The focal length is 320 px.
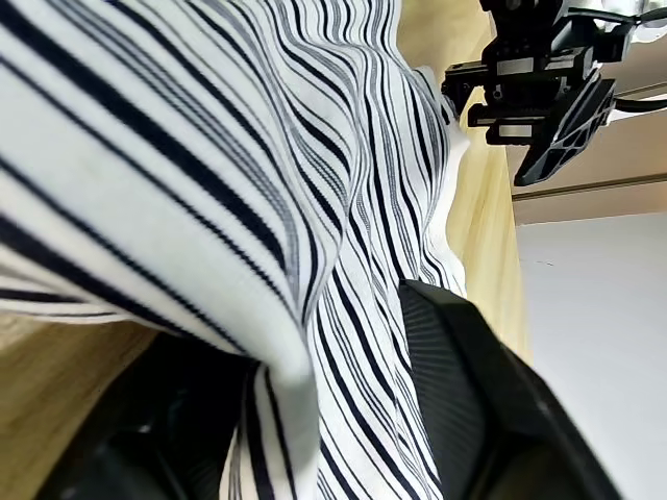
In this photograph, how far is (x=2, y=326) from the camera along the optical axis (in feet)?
0.197

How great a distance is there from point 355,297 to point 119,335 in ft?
0.301

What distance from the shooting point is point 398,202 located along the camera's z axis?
17.7cm

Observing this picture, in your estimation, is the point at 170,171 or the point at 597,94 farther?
the point at 597,94

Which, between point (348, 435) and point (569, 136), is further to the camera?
point (569, 136)

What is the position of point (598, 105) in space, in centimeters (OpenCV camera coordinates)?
(16.0, -9.8, 18.9)

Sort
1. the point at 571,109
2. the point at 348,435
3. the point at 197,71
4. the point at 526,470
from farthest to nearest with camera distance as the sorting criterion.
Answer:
the point at 571,109 > the point at 348,435 > the point at 197,71 > the point at 526,470

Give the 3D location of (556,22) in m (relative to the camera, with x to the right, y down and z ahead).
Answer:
(0.129, -0.143, 0.181)

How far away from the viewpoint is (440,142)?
221 mm

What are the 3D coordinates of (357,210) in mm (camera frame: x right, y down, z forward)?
(11, -26, 145)

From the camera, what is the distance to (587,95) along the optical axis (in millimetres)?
183

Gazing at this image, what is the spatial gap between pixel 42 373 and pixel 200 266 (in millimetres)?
40

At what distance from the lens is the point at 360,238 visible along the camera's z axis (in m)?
0.147

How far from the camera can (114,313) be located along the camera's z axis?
6.7 cm

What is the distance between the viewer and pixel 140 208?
0.203ft

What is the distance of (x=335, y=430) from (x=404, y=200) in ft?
0.409

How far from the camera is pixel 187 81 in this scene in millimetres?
68

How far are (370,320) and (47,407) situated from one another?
0.381 ft

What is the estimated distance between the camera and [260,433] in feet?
0.230

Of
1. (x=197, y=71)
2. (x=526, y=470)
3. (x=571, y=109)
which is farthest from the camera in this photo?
(x=571, y=109)

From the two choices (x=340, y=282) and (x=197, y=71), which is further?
(x=340, y=282)

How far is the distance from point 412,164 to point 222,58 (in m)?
0.135
